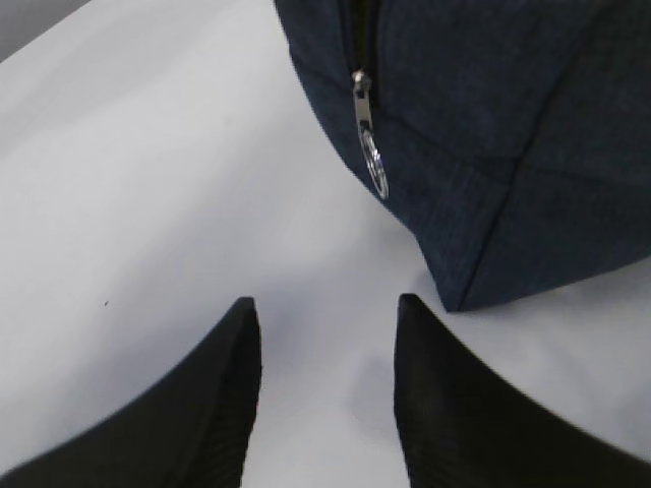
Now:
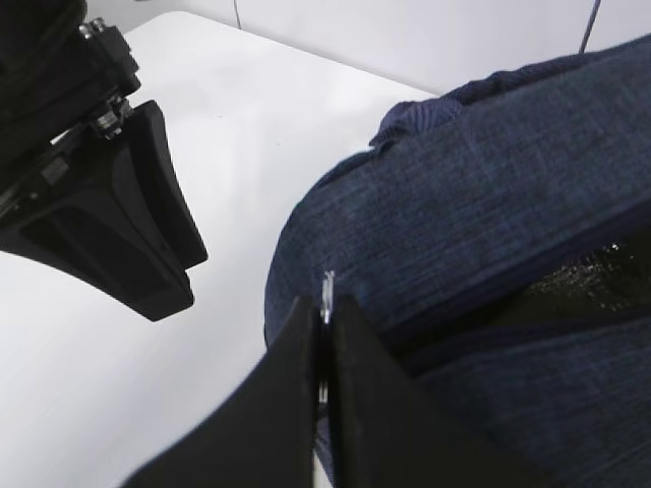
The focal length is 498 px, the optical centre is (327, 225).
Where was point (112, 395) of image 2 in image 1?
[169, 226]
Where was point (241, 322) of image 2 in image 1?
[290, 149]
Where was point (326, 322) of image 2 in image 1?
on the gripper
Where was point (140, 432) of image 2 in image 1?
[198, 250]
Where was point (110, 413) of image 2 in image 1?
[168, 240]
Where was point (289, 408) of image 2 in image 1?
on the gripper
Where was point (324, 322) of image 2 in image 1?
on the gripper
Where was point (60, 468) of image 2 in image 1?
[124, 289]
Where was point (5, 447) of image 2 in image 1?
[71, 282]
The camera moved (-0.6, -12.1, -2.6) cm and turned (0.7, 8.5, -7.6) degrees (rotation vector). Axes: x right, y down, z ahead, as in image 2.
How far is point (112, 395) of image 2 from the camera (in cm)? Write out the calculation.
Same point in image 1: (169, 226)
Lens distortion: small
Corrected for the turn = (169, 226) rotated by (-0.7, -8.5, 7.6) degrees = (84, 205)
Shift in y = 205 − 395 = -190 px
Pixels from centre = 205 − 225 = -20 px
Depth = (focal length × move down − pixels from centre × move ahead) / shift = (498 × (-12.1) − (-20) × (-2.6)) / (-190) = (-6025.8 − 52) / (-190) = -6077.8 / (-190) = 32.0 cm
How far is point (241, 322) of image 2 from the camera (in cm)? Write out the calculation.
Same point in image 1: (290, 149)
Lens distortion: small
Corrected for the turn = (290, 149) rotated by (-0.7, -8.5, 7.6) degrees = (225, 144)
Shift in y = 144 − 322 = -178 px
Pixels from centre = 144 − 225 = -81 px
Depth = (focal length × move down − pixels from centre × move ahead) / shift = (498 × (-12.1) − (-81) × (-2.6)) / (-178) = (-6025.8 − 210.6) / (-178) = -6236.4 / (-178) = 35.0 cm
